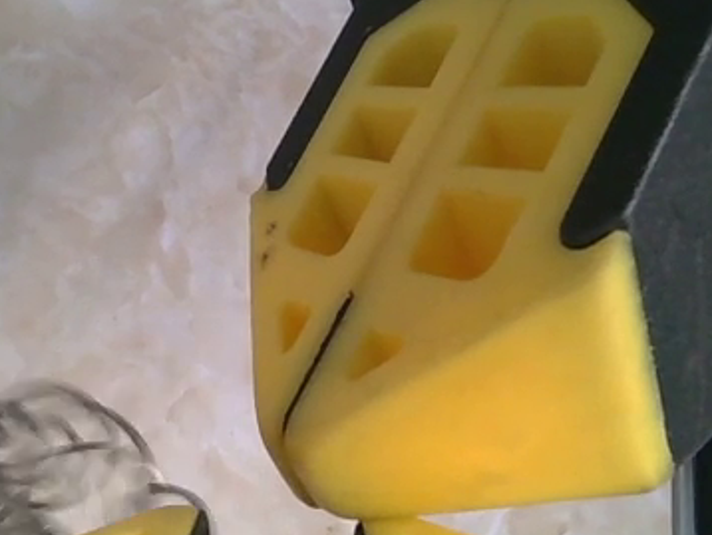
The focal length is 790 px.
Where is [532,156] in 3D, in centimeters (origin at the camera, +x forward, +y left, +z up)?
(8.7, -1.9, 1.2)

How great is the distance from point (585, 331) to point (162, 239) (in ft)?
0.975

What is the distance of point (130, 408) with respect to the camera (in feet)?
0.992

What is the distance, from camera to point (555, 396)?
0.078 m

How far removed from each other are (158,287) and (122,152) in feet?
0.244

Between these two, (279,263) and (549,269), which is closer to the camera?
(549,269)

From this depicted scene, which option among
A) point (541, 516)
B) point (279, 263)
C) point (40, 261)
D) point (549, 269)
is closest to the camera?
point (549, 269)

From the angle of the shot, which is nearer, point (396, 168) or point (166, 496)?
point (396, 168)

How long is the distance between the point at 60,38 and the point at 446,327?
36.7cm

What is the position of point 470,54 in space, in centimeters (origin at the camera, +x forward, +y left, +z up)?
(9.5, -1.3, 2.5)

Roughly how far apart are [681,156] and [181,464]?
26.0 centimetres

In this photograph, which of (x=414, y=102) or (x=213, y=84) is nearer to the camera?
(x=414, y=102)

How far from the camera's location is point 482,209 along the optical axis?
83mm

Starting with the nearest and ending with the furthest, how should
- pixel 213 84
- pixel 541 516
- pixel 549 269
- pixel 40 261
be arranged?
pixel 549 269, pixel 40 261, pixel 541 516, pixel 213 84

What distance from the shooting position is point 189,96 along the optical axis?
40.1 cm

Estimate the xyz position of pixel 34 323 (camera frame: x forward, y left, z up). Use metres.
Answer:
(0.302, 0.129, -0.022)

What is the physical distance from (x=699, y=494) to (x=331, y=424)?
380 mm

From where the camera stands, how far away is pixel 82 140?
358 mm

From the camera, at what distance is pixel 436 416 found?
3.09 inches

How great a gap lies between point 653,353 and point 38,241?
0.293 metres

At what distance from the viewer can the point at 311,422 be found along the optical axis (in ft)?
0.264

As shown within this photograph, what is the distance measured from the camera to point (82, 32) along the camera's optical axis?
391mm

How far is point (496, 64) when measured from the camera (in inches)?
3.57
